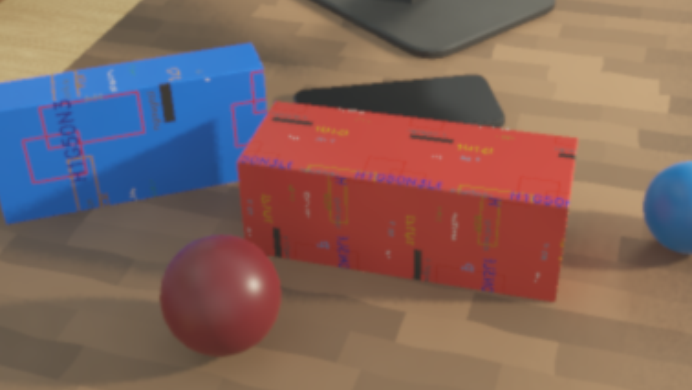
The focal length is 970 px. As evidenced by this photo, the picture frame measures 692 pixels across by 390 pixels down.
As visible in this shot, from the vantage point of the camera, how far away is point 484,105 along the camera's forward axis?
74.1 centimetres

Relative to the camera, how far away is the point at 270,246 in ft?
1.998

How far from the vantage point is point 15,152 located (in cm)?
61.8

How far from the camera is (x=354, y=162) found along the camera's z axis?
1.878 ft

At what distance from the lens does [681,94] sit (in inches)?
30.04

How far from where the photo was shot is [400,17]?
86.1cm

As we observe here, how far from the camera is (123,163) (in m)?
0.646

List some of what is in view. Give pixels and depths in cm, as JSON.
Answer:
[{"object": "ball", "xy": [220, 295], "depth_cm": 50.4}, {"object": "box", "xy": [119, 130], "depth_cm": 63.1}]
